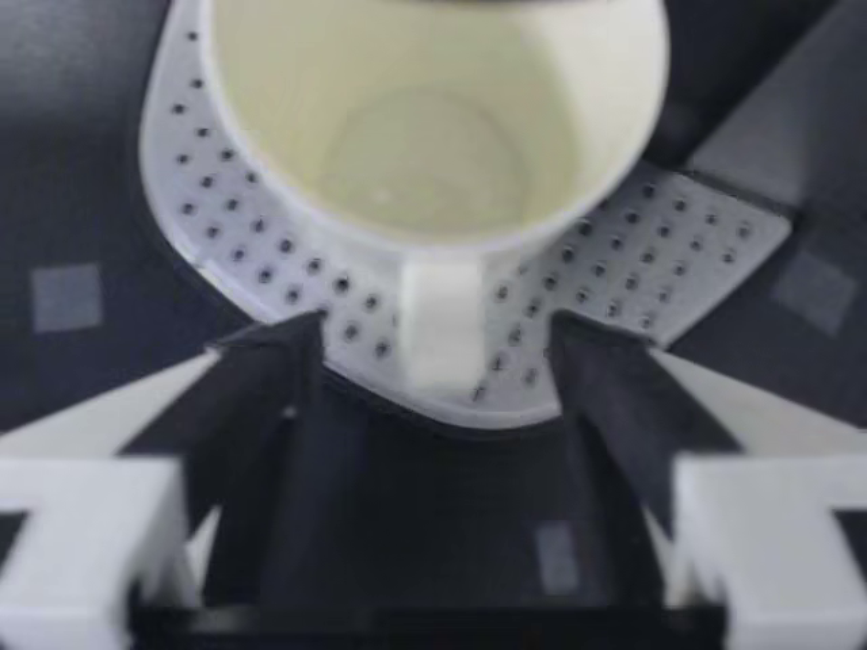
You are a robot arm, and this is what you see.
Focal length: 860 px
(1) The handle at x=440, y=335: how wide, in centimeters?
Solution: Around 1.4 cm, I'd say.
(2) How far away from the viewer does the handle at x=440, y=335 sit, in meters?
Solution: That's 0.149 m.
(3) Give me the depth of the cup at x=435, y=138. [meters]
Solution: 0.215 m, roughly.
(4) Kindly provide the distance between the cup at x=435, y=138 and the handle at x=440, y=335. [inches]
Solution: approx 3.2 in
